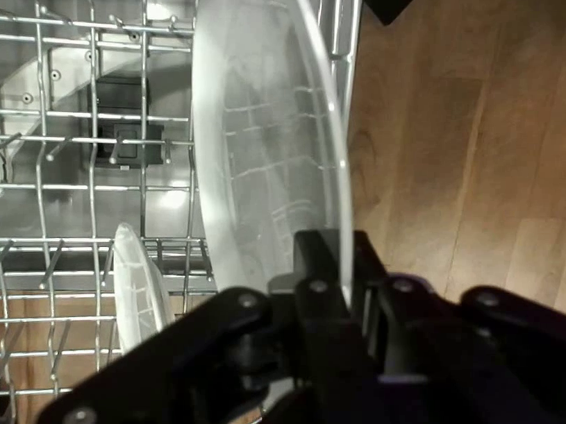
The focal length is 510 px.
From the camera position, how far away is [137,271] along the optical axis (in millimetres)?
393

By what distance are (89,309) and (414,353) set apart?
1.092 m

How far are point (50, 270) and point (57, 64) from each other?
174 mm

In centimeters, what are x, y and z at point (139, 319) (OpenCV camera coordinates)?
(-12.3, 9.2, 42.4)

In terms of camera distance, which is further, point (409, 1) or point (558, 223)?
point (558, 223)

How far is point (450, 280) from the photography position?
1246 millimetres

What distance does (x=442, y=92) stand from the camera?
43.61 inches

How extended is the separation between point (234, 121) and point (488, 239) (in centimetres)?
112.2

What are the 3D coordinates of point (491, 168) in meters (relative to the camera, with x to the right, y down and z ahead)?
(0.464, -0.098, 1.185)

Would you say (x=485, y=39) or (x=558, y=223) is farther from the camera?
(x=558, y=223)

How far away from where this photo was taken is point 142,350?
10.0 cm

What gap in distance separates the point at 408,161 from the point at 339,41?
2.784 feet

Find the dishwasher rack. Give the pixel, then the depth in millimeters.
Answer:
(72, 239), 422 millimeters

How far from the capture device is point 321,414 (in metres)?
0.077

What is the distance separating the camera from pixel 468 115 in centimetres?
113.6

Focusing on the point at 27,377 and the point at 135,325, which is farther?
the point at 27,377

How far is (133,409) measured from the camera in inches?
3.34

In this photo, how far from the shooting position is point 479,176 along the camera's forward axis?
3.887 feet
